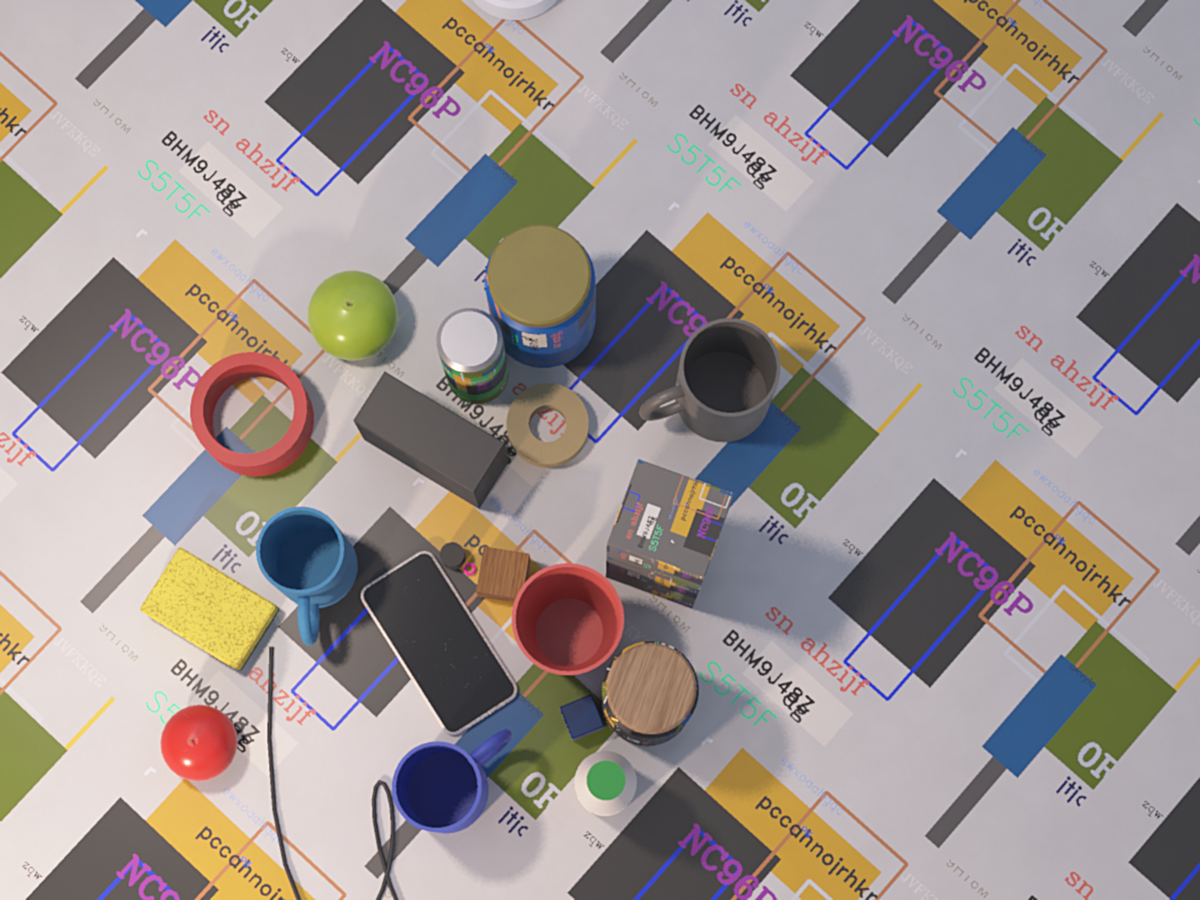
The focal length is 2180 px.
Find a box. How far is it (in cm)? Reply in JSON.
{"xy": [432, 440], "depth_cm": 177.4}
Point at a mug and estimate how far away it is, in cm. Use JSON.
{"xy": [444, 784], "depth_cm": 180.5}
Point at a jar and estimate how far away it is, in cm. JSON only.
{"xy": [542, 295], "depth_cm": 173.1}
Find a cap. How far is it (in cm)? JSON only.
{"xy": [452, 555], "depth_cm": 182.2}
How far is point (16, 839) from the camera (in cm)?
180.0
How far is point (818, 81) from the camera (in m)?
1.922
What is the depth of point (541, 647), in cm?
182.6
